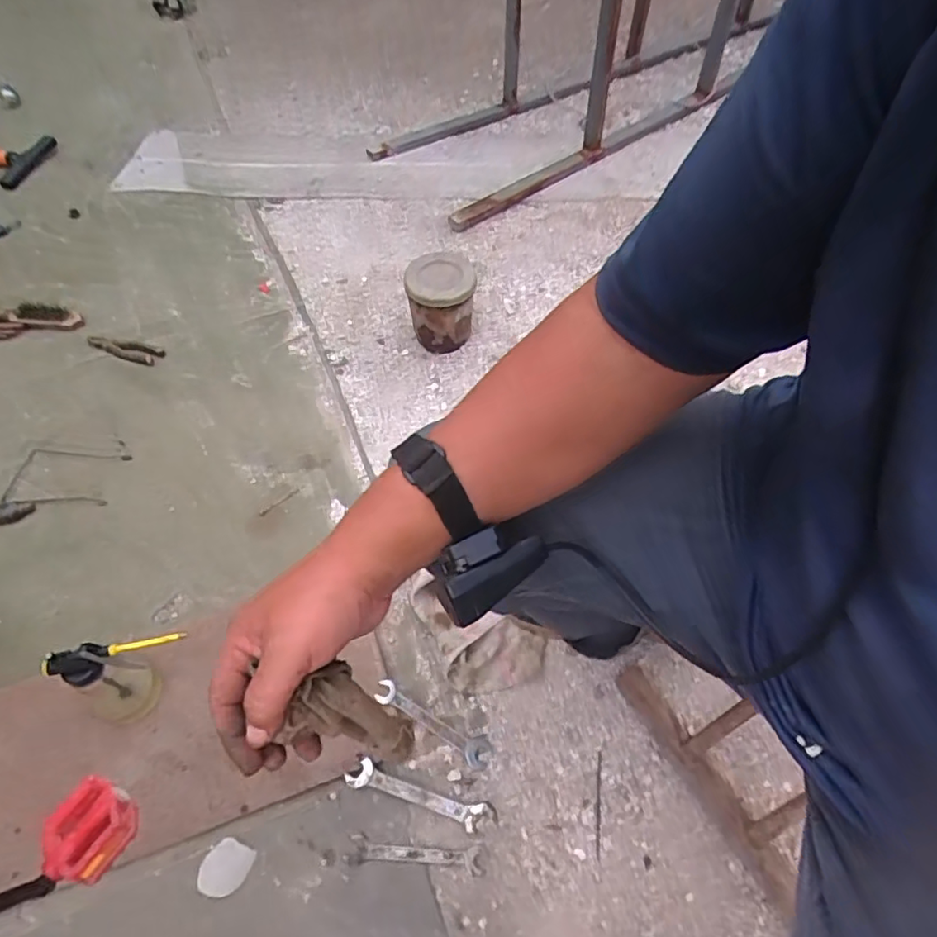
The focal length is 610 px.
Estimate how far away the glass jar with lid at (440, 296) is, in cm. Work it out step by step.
Edges: (440, 251), (440, 354)
Real size parallel to the image plane ≈ 18.9 cm
Apparent size = 354 - 251 = 103 px
Depth = focal length * real size / apparent size = 610 * 18.9 / 103 = 111.9 cm
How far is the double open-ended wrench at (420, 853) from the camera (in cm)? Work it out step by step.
Edges: (345, 855), (478, 866)
Real size parallel to the image plane ≈ 14.9 cm
Apparent size = sqrt((478 - 345)^2 + (866 - 855)^2) = 133 px
Depth = focal length * real size / apparent size = 610 * 14.9 / 133 = 68.3 cm
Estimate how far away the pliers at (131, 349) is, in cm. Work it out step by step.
Edges: (87, 337), (164, 358)
Real size parallel to the image plane ≈ 15.2 cm
Apparent size = sqrt((164 - 87)^2 + (358 - 337)^2) = 80 px
Depth = focal length * real size / apparent size = 610 * 15.2 / 80 = 115.9 cm
